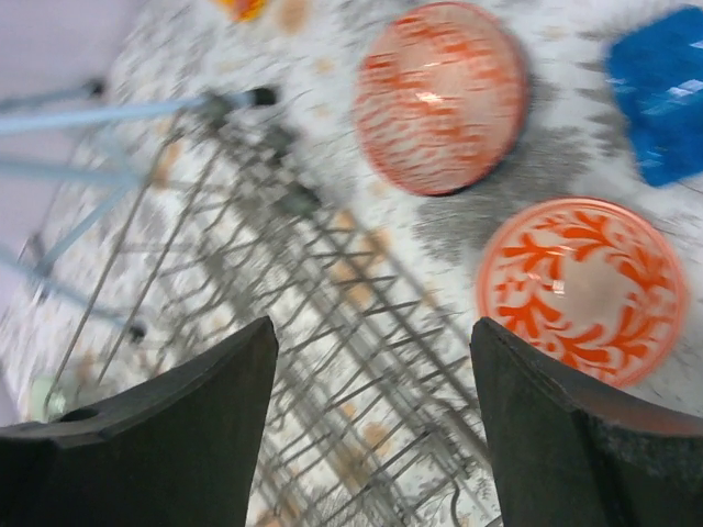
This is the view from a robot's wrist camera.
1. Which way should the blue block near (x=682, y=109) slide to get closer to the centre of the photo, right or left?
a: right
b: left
b
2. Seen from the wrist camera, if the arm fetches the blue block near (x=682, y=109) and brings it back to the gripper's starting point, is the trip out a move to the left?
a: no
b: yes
a
